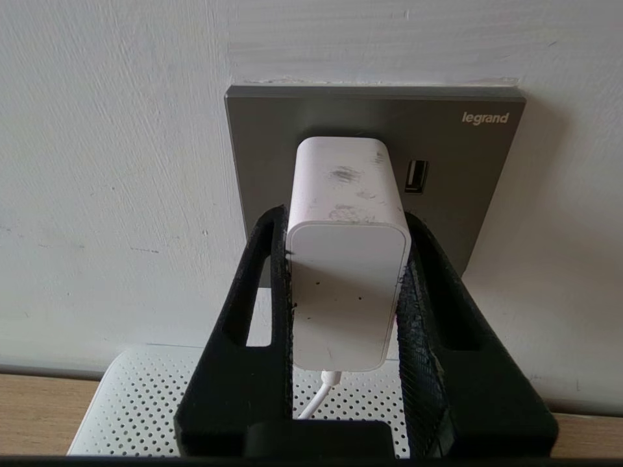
<question>How far is the point at (x=590, y=190) beyond the point at (x=539, y=53) as seen from the camera in centimeters?</question>
<answer>3</answer>
<question>How far is the wall socket @ (x=471, y=168) beyond the point at (x=425, y=290) as seen from the camera in centimeters?</question>
<answer>4</answer>
<question>How far is the point at (x=228, y=187) beyond the point at (x=218, y=113) as seen from the camera in centimeters?</question>
<answer>2</answer>
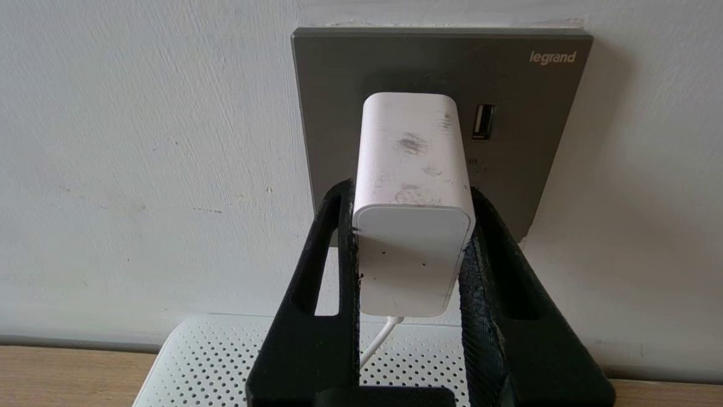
<question>How far is the router @ (x=207, y=369) beyond the wall socket @ (x=519, y=139) as seen from the camera in centimeters?</question>
<answer>8</answer>
<question>How far is the point at (x=132, y=200) beyond the point at (x=414, y=65) as seen from the camera in centimeters?</question>
<answer>6</answer>
